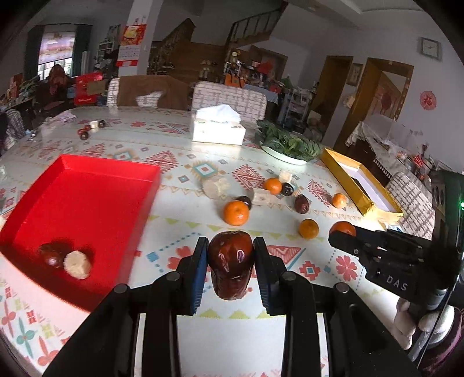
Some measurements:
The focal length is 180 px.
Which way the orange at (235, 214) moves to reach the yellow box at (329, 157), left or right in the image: right.
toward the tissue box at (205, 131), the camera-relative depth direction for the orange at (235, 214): farther
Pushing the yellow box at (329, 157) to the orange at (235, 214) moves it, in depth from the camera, closer
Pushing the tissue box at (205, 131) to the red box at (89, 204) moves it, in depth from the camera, closer
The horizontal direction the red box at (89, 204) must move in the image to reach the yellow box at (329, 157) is right.
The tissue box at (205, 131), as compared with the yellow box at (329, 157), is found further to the left in the image.
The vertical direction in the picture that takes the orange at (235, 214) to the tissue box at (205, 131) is up.
